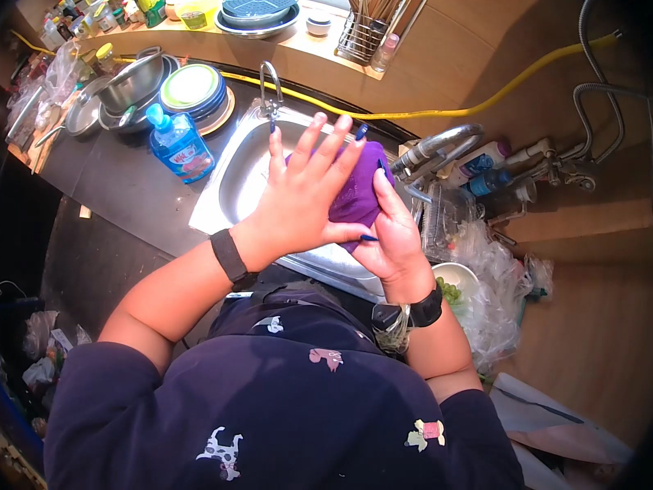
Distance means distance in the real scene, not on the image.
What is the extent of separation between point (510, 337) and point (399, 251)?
591mm

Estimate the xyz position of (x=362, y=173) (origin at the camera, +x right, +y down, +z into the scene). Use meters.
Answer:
(0.038, -0.073, 0.249)

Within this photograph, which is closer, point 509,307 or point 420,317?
point 420,317

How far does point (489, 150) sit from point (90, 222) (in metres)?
2.153

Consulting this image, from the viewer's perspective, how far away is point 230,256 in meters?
0.241

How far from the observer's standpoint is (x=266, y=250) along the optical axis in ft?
0.835

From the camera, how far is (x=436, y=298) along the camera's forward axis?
0.275 metres

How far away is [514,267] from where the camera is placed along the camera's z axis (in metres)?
0.550

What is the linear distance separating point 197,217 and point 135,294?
0.419m

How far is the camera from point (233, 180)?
64.4 centimetres

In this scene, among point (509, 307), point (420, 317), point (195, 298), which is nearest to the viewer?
point (195, 298)

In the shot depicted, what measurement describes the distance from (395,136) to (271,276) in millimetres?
565

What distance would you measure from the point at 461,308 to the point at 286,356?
23.36 inches

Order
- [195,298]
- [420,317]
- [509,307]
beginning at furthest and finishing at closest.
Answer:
[509,307]
[420,317]
[195,298]

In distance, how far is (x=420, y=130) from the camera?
63.9 centimetres

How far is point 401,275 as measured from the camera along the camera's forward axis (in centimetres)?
27.1

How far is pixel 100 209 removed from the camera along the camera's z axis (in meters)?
0.521

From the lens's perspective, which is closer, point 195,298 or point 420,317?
point 195,298

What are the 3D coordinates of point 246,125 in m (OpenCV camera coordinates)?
(-0.225, -0.347, 0.638)

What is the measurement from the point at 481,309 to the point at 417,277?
1.686ft

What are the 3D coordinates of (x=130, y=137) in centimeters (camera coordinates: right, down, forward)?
(-62.5, -35.2, 56.9)

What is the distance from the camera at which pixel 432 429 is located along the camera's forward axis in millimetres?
162
